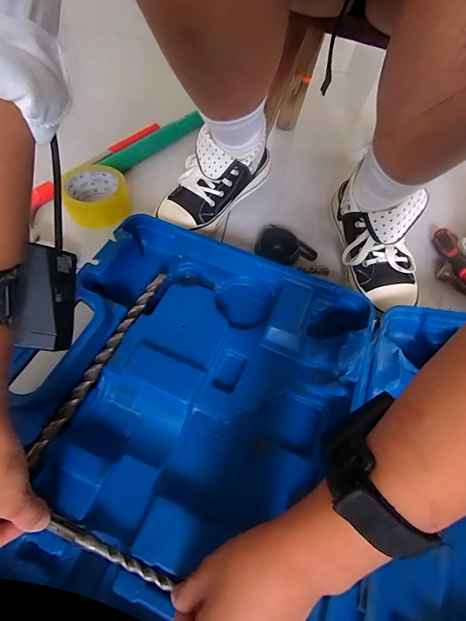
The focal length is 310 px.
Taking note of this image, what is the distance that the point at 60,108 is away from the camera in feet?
0.626

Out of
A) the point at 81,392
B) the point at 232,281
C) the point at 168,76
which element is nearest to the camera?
the point at 81,392

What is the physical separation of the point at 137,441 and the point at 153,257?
256 mm

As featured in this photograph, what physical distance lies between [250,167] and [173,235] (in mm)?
148

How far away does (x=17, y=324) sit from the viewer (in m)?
0.199

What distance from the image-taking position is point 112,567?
0.270 metres

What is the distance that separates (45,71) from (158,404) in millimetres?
294

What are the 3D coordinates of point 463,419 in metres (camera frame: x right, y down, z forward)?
(0.107, 0.050, 0.142)

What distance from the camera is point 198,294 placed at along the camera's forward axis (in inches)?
15.96

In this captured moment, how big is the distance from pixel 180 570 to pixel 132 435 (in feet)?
0.420

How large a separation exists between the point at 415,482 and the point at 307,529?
7.2 cm

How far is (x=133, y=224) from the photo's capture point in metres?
0.436

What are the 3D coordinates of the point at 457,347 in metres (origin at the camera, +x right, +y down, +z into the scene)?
(0.121, 0.020, 0.166)

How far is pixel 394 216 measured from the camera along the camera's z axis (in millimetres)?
378

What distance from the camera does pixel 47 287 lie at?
20.0 centimetres

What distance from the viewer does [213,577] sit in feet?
0.703

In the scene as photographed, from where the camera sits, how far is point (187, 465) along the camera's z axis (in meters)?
0.324

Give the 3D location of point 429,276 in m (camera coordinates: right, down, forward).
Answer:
(0.336, -0.058, 0.524)

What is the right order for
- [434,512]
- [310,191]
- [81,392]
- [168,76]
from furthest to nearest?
[310,191], [168,76], [81,392], [434,512]

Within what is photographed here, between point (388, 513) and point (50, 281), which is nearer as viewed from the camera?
point (388, 513)

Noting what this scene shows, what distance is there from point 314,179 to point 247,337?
514mm
